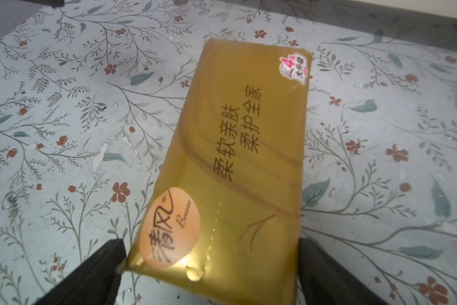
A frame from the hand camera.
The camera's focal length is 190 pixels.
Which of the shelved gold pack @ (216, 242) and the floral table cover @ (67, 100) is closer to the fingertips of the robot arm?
My pick is the shelved gold pack.

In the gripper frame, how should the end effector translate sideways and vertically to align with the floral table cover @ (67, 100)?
It's 18.3 cm left and 3.1 cm up in the gripper's frame.

